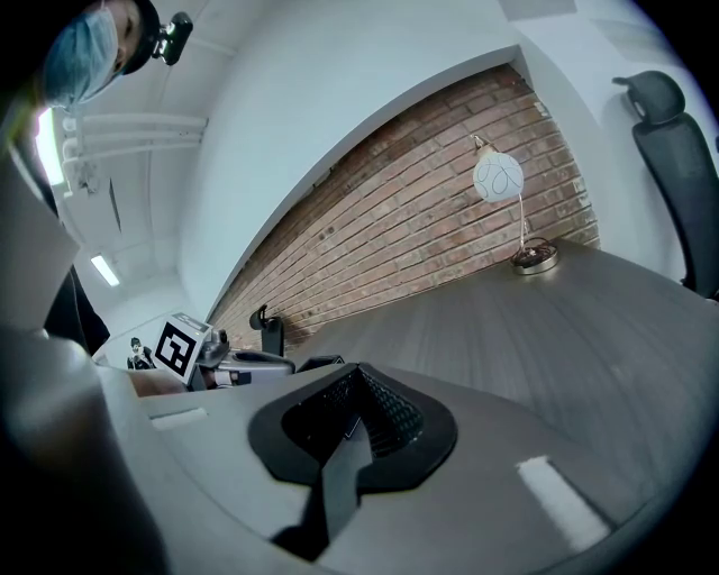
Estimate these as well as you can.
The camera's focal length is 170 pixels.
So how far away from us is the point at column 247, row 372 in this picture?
0.18 meters
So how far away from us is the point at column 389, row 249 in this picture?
0.71 meters
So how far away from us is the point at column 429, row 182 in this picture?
0.55 meters
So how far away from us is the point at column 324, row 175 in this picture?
0.72 meters
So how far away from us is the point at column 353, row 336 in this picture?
0.63 meters
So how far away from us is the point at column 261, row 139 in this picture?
0.66 meters
